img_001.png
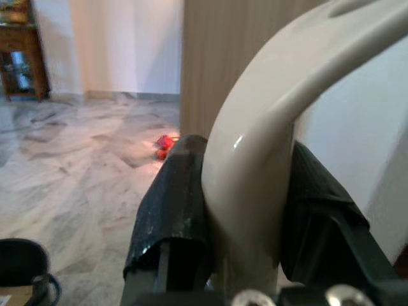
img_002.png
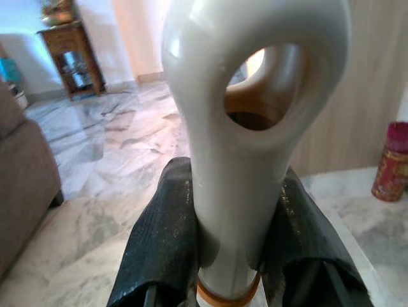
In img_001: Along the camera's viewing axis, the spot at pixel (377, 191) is 643 mm out.
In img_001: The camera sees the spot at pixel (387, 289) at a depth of 62 mm.
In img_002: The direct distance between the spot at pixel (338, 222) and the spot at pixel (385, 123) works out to 436 mm.
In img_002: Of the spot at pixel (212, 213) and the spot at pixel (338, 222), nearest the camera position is the spot at pixel (212, 213).
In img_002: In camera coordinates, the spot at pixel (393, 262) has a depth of 824 mm.
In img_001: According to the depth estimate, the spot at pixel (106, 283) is 894 mm from the camera.
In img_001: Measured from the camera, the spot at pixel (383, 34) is 60 mm away.
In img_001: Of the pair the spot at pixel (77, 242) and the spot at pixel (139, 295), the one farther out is the spot at pixel (77, 242).
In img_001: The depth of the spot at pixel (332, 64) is 72 mm.
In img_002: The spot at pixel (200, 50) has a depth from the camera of 61 mm.
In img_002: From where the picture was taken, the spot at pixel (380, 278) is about 797 mm away.
